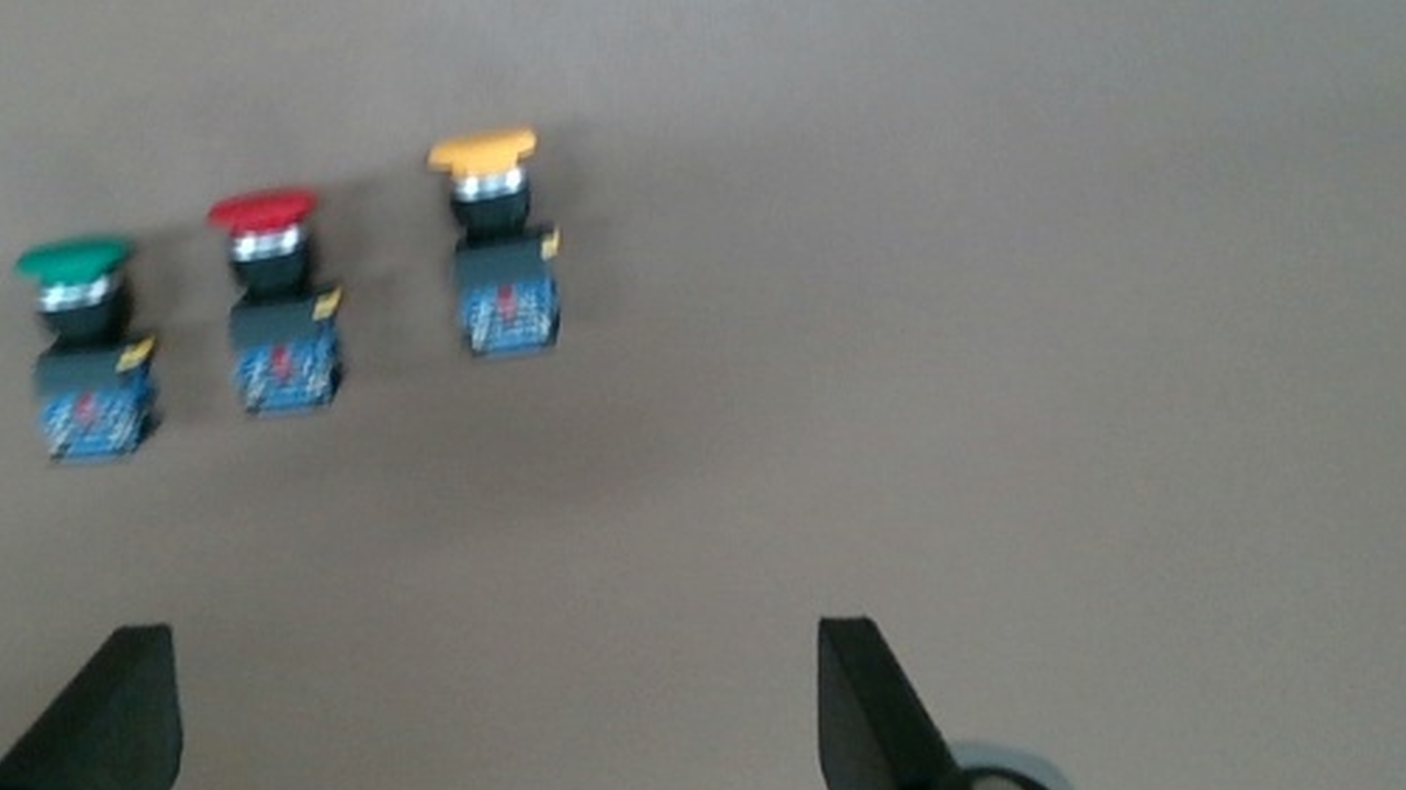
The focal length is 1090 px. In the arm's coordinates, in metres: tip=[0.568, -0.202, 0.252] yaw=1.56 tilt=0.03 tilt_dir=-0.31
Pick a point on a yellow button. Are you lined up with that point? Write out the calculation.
Yellow button: pixel (485, 220)
Spot straight below the gripper: (538, 312)
Error right in the picture ~ -0.018 m
Error up in the picture ~ 0.033 m
Picture right, in the arm's axes = (cos(yaw), sin(yaw)) = (cos(1.56), sin(1.56)) = (0.011, 1.000)
Picture up, in the arm's axes = (-sin(yaw), cos(yaw)) = (-1.000, 0.011)
Move = error right * picture right + error up * picture up = -0.018 * (0.011, 1.000) + 0.033 * (-1.000, 0.011) = (-0.033, -0.018) m
Target = tip + move = (0.568, -0.202) + (-0.033, -0.018) = (0.535, -0.220) m
Length of the move = sqrt((-0.033)**2 + (-0.018)**2) = 0.038 m
Lined up (within 0.02 m)? 0.038 >= 0.02, so no
